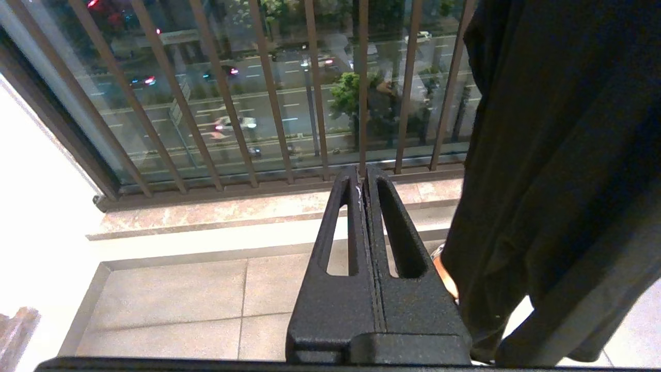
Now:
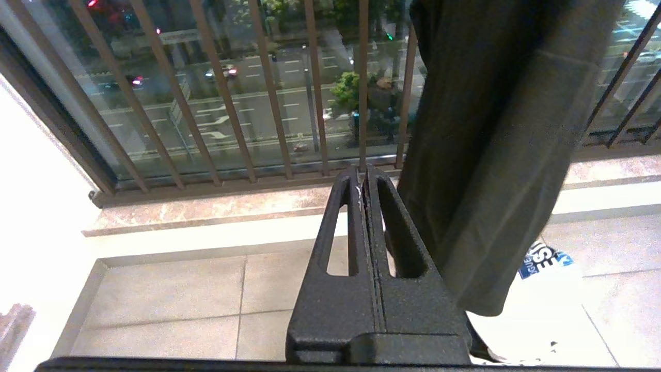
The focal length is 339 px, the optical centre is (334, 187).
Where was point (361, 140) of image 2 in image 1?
[360, 141]
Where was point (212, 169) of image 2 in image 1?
[214, 174]
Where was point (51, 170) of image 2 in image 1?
[56, 176]
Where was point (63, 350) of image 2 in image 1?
[68, 352]
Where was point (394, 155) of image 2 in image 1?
[394, 160]
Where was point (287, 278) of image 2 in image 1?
[288, 281]
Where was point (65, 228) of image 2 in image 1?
[70, 232]
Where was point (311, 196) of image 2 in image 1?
[311, 200]
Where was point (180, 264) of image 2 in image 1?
[182, 267]
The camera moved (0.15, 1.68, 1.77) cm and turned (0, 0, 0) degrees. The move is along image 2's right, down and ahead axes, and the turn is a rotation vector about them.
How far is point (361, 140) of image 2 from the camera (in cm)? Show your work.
Match in image 1: (360, 141)
Lens distortion: small
Without the rotation = (360, 141) rotated by (0, 0, 0) degrees = (360, 141)
Shift in x = 360 - 361 = -1 px, too small to triangulate
Depth by eye: about 109.6 cm
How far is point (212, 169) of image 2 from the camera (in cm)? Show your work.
Match in image 1: (214, 174)
Lens distortion: small
Without the rotation = (214, 174) rotated by (0, 0, 0) degrees = (214, 174)
Shift in y = 174 - 169 = 5 px, too small to triangulate
Depth by eye: about 111.9 cm
